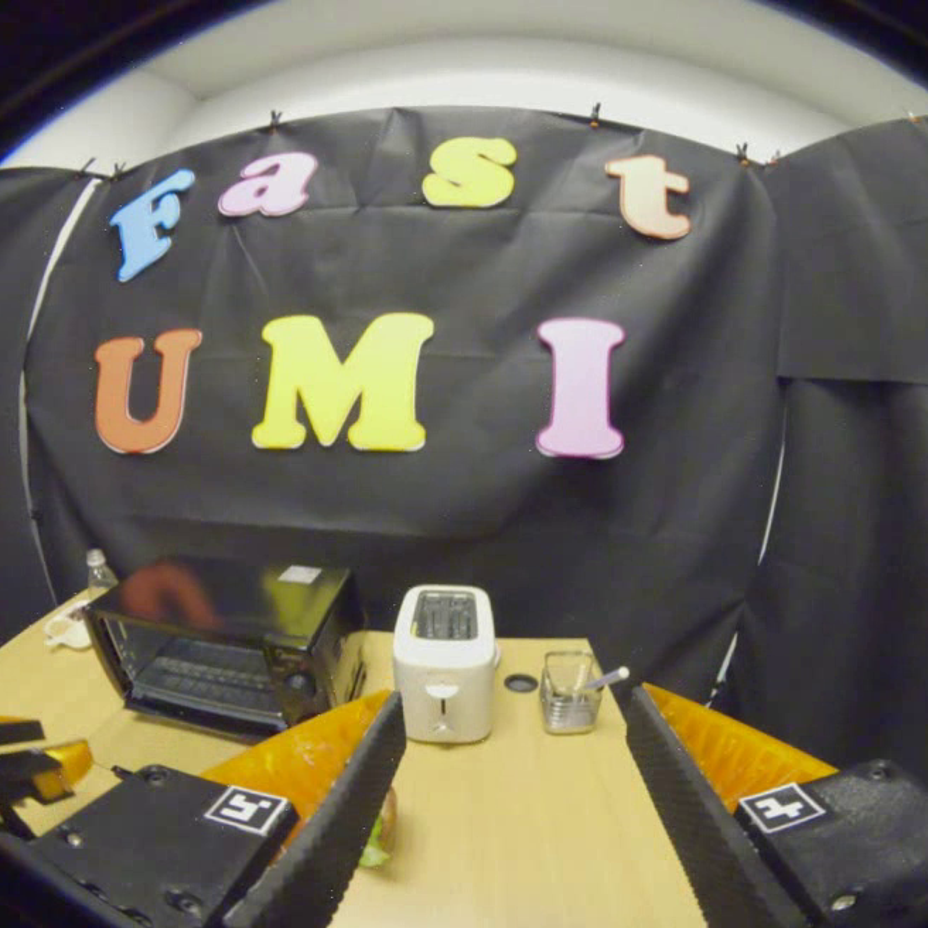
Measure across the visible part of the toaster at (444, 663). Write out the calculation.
Actual span ≈ 12.5 cm
Edge pixels: (393, 663), (497, 663)
Apparent span = 497 - 393 = 104 px
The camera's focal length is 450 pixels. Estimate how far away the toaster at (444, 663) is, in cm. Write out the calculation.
Depth = focal length × actual span / apparent span = 450 × 12.5 / 104 = 54.1 cm
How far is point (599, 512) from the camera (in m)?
0.884
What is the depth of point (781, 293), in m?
0.765
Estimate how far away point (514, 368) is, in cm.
81.5
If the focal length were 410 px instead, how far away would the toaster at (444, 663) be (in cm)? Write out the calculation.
Depth = focal length × actual span / apparent span = 410 × 12.5 / 104 = 49.3 cm
